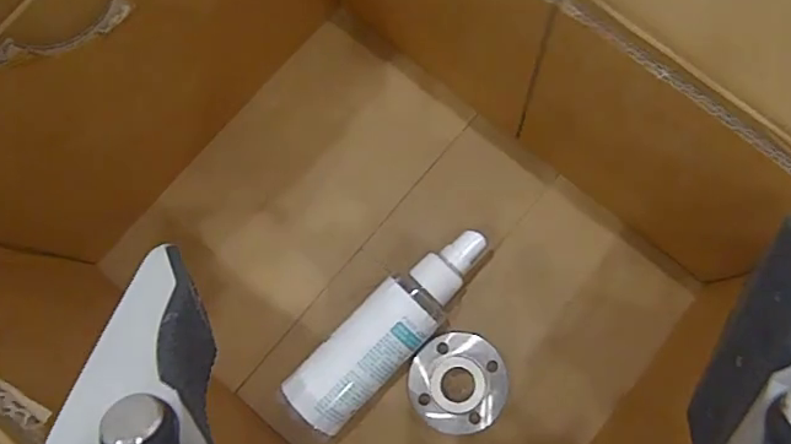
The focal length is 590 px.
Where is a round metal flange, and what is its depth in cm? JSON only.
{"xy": [455, 377], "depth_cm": 32.6}
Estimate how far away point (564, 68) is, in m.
0.24
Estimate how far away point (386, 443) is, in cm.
32.5
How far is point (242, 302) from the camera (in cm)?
34.5
